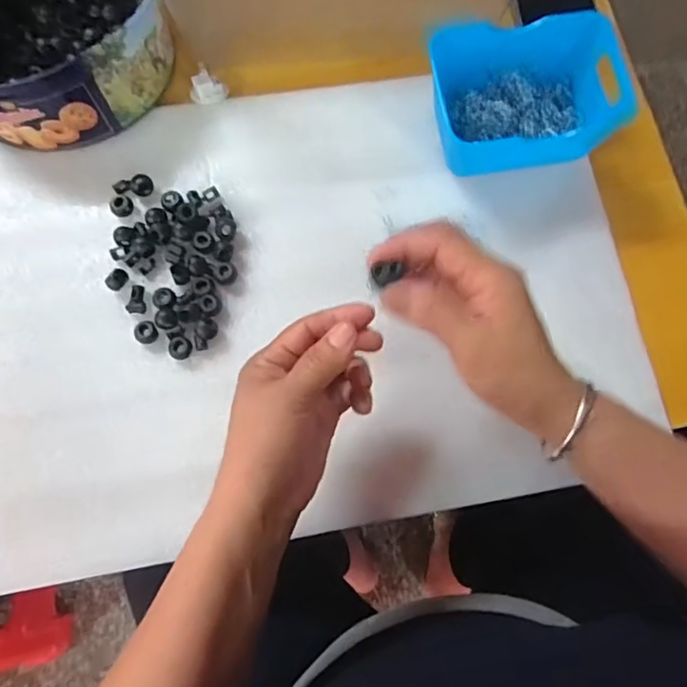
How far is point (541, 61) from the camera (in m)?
0.431
